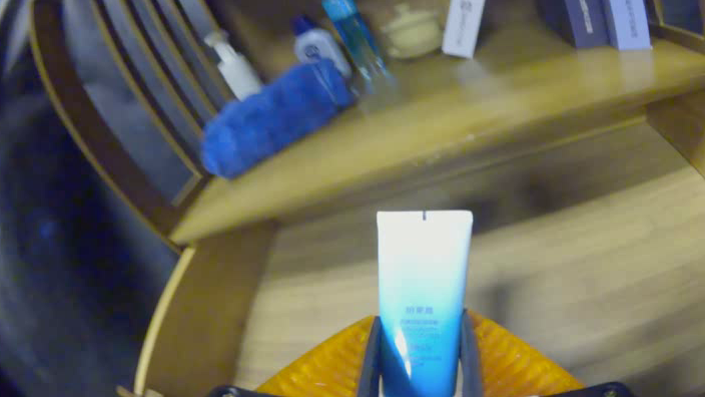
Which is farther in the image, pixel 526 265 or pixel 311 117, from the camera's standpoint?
pixel 311 117

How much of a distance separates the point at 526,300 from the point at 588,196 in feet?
0.449

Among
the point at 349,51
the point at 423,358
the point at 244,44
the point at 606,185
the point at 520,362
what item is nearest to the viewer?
the point at 520,362

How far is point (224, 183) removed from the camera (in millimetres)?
328

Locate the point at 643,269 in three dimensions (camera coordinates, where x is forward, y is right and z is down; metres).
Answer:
(0.175, 0.222, 0.067)

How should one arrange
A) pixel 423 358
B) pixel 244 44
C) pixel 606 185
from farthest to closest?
pixel 244 44 → pixel 606 185 → pixel 423 358

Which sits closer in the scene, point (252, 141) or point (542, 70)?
point (542, 70)

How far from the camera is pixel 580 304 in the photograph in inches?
7.49

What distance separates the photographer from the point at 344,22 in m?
0.388

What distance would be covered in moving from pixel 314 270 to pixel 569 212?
0.902 ft

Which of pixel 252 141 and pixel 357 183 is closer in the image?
pixel 357 183

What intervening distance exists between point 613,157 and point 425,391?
331mm

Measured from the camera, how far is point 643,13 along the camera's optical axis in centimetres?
14.8

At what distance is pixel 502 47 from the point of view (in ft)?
0.988

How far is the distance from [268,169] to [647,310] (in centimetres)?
33.8

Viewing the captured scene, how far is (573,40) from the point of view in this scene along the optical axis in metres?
0.224

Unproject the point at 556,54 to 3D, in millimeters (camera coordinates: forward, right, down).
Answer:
(235, 182, -158)

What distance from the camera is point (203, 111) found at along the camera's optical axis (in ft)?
1.354

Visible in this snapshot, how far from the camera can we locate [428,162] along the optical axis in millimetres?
200

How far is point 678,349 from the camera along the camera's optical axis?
0.114 m

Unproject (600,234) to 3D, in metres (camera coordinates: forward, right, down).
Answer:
(0.222, 0.209, 0.037)

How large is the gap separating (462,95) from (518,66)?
0.238 feet

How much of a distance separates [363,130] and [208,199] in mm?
176
